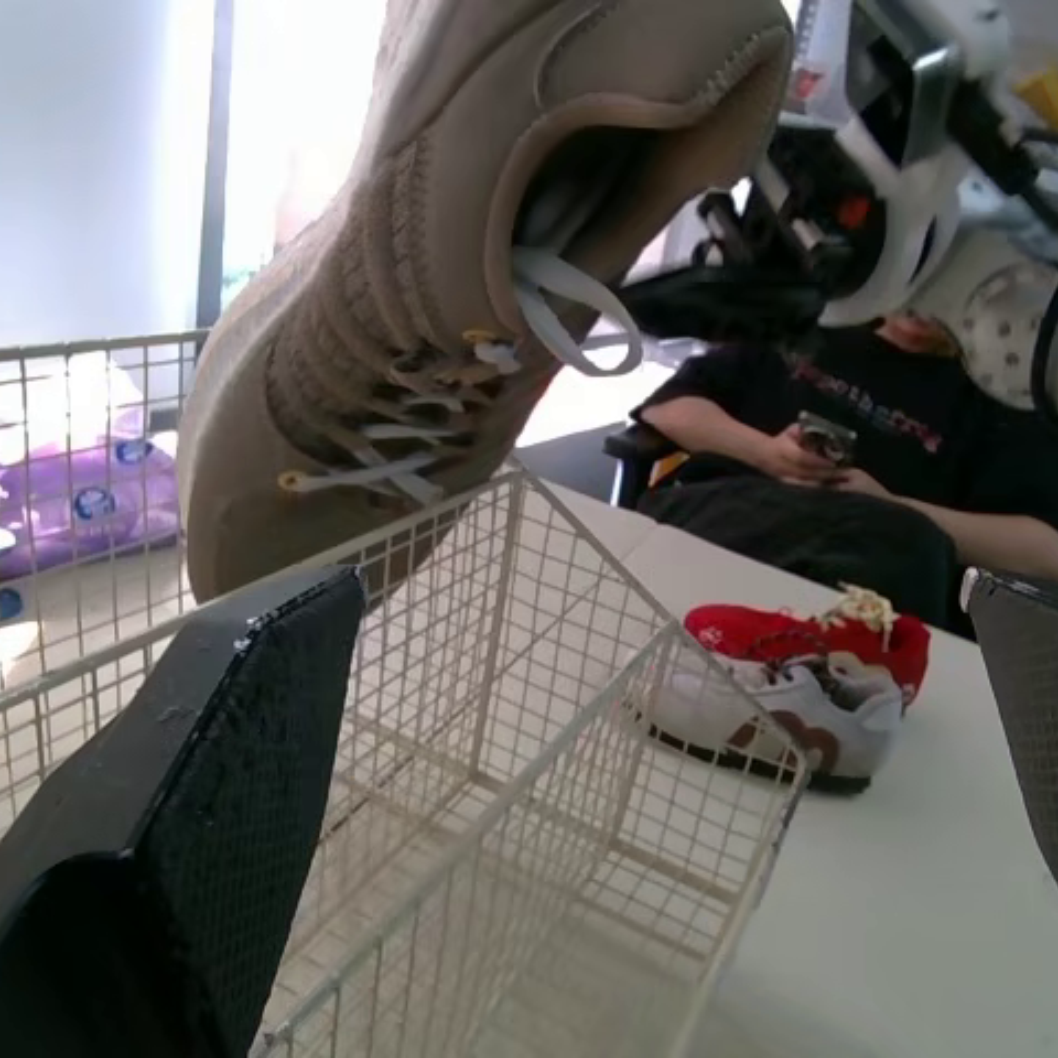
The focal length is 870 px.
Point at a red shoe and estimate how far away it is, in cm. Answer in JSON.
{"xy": [889, 640], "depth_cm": 59.0}
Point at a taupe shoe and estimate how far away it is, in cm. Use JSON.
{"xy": [322, 439], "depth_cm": 23.5}
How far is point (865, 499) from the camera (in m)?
0.91
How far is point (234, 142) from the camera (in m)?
0.98
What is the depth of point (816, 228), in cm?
28.5
